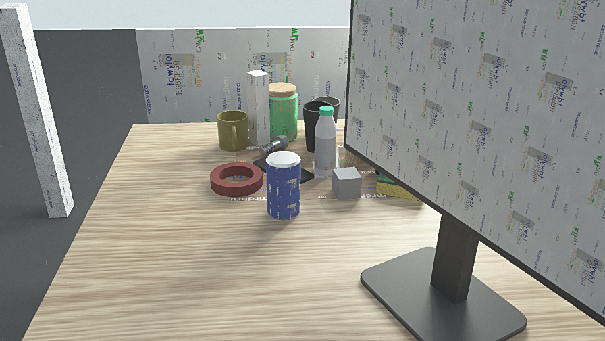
For my depth test, please say which of the box at [258, 107] and the cube at [346, 183] is the farther object.
Answer: Probably the box.
How far is the spot at [386, 190] from me, looking through this camera (centimeters)?
Answer: 107.4 centimeters.
Estimate the distance between the camera and the bolt at [276, 144]. Report lengths in centimeters.
Answer: Looks like 124.9 centimeters.
Is the can at [283, 185] or the spot at [324, 139] the nearer one?
Answer: Pretty sure it's the can at [283, 185].
How far apart are the cube at [346, 183] and the can at [283, 185] in real space, point to point (centimeters)?
Answer: Close to 15.7 centimeters.
whats closer to the camera the spot at [599, 222] or the spot at [143, 328]
Answer: The spot at [599, 222].
Estimate the true distance between the bolt at [276, 144] and the box at [258, 107]. Report lengths in centimeters.
Answer: About 9.8 centimeters, straight-line.
